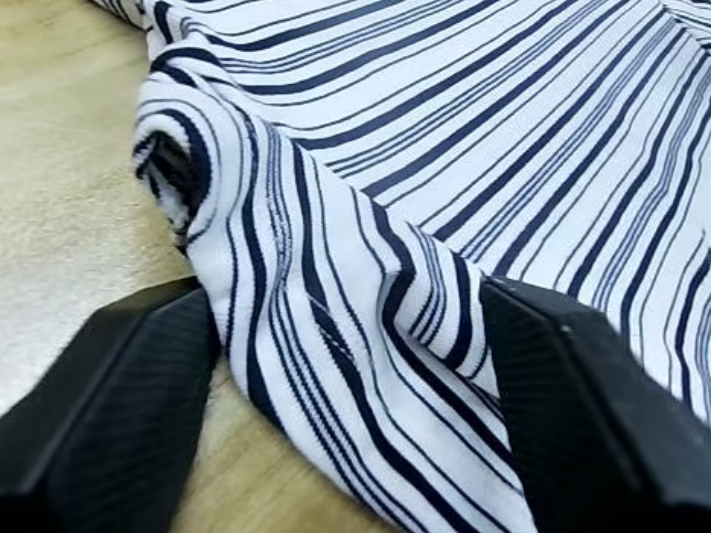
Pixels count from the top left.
[INFO] the point at column 69, row 142 camera distance: 10.4 cm.
[INFO] depth to the point at column 353, row 93: 13.6 cm.
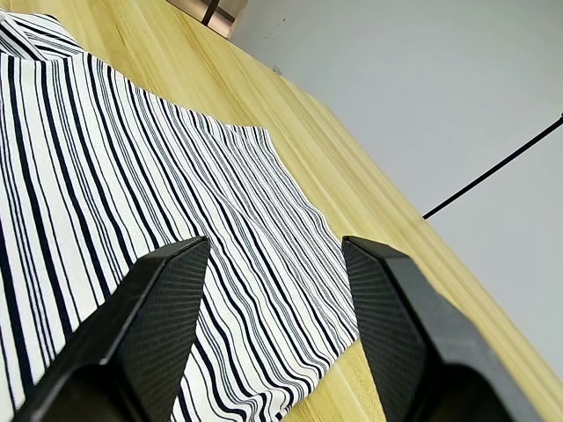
[INFO] the point at column 276, row 105 camera distance: 60.1 cm.
[INFO] depth to the point at column 216, row 231: 23.0 cm.
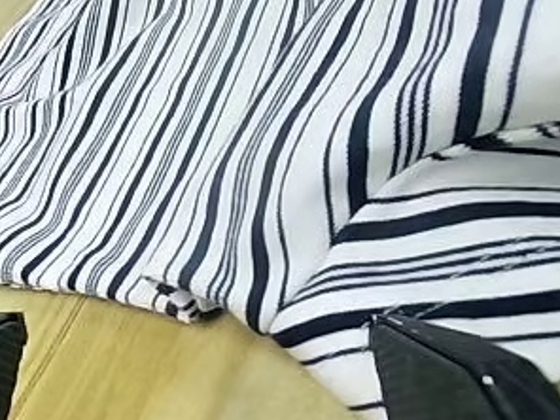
[INFO] the point at column 447, row 256 camera distance: 13.3 cm.
[INFO] depth to the point at column 252, row 371: 13.4 cm.
